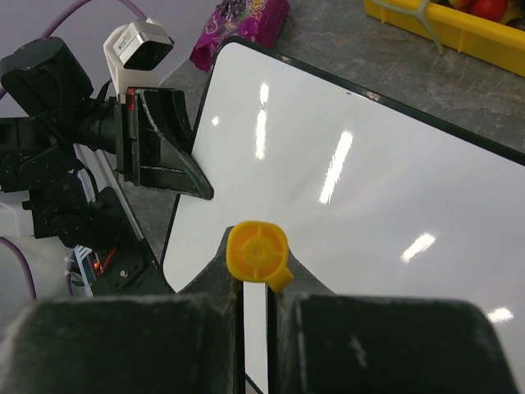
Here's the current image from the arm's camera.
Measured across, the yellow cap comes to 1.6 cm.
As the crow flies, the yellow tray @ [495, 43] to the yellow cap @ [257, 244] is 42.2 cm.
